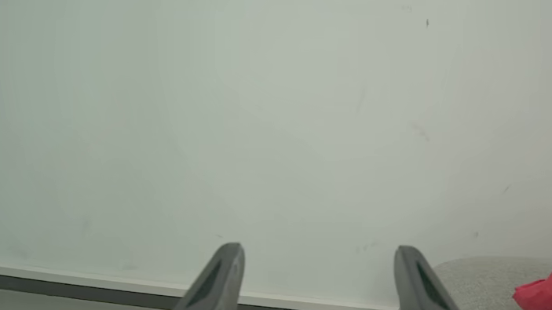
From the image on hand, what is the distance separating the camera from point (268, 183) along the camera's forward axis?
0.704 m

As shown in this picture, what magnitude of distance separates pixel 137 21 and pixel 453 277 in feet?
1.996

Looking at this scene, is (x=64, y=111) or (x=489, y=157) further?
(x=64, y=111)

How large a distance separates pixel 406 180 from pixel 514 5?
0.297 m

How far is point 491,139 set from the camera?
23.68 inches

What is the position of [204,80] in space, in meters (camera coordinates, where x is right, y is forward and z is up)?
(-0.115, 0.682, 0.118)

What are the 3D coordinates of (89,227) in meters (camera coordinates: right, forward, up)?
(-0.378, 0.810, -0.148)

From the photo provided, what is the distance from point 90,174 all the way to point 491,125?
0.720 meters

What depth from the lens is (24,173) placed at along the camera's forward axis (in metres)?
0.806

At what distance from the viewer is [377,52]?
61.1 centimetres

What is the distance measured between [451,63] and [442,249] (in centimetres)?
32.1

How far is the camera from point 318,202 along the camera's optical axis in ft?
2.275

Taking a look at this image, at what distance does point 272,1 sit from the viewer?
62.9 centimetres

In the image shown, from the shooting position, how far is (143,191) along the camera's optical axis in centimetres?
76.2

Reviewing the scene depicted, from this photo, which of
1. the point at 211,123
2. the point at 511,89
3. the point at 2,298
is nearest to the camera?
the point at 511,89

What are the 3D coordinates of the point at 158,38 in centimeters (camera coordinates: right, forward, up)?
(-18.5, 68.2, 18.0)

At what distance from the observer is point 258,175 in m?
0.705

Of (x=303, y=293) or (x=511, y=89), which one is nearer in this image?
(x=511, y=89)

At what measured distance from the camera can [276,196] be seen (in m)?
0.709

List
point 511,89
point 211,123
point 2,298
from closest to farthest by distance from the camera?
1. point 511,89
2. point 211,123
3. point 2,298

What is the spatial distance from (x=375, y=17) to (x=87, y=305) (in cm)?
81.3

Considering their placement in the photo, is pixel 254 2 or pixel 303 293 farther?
pixel 303 293

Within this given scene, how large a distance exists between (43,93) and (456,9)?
697 millimetres
